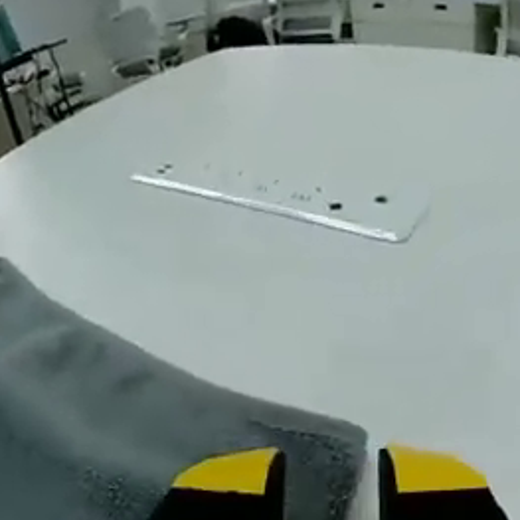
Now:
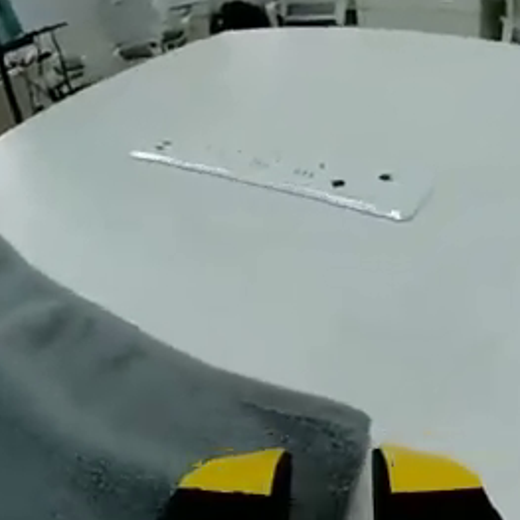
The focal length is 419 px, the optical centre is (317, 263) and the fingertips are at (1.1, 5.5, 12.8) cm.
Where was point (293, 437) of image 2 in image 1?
[295, 453]
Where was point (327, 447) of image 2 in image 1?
[326, 460]
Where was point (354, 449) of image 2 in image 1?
[352, 462]
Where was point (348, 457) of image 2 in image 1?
[346, 469]
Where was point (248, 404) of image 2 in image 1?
[253, 422]
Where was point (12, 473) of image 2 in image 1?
[29, 492]
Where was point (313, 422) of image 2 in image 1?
[314, 437]
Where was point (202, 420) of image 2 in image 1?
[211, 438]
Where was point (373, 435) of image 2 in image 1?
[370, 450]
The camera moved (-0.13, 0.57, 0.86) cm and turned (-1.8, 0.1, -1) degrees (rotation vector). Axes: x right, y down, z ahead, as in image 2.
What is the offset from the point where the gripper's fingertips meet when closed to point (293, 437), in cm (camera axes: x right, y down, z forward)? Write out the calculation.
In image 1: (295, 453)
Lens distortion: too large to triangulate
Estimated depth ~ 13.8 cm
Right of the camera ~ -0.9 cm
Down from the camera ~ 6.1 cm
Offset = (right, down, depth) - fingertips = (-0.9, 6.1, 13.8) - (1.1, 5.5, 12.8) = (-2.0, 0.6, 1.0) cm
Between the fingers? maybe
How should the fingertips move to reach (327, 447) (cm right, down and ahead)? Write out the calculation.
In image 1: (326, 460)
Lens distortion: too large to triangulate
Estimated depth ~ 13.5 cm
Right of the camera ~ 0.3 cm
Down from the camera ~ 6.4 cm
Offset = (right, down, depth) - fingertips = (0.3, 6.4, 13.5) - (1.1, 5.5, 12.8) = (-0.8, 0.9, 0.7) cm
Between the fingers? maybe
